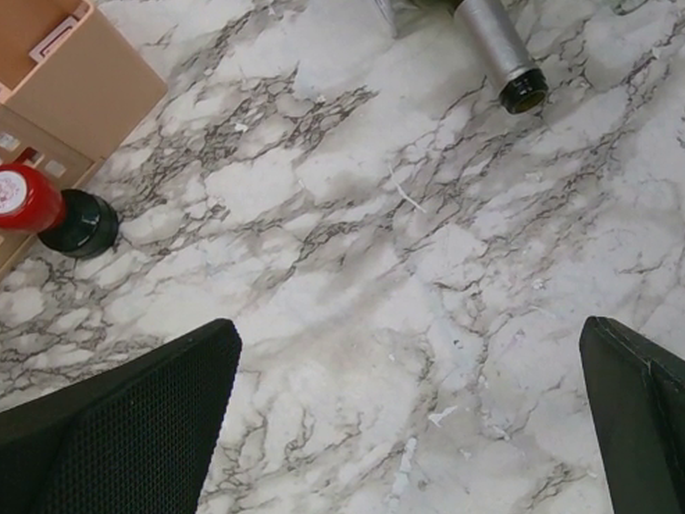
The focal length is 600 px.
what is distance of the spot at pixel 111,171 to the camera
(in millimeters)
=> 415
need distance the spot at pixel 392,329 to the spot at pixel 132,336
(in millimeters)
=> 158
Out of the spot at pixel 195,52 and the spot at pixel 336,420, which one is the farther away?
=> spot at pixel 195,52
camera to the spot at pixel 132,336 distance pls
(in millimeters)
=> 389
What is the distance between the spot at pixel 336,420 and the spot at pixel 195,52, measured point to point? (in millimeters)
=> 261
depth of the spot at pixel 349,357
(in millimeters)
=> 364
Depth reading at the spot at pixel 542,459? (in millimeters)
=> 333
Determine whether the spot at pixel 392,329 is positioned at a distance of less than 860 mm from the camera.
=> Yes.
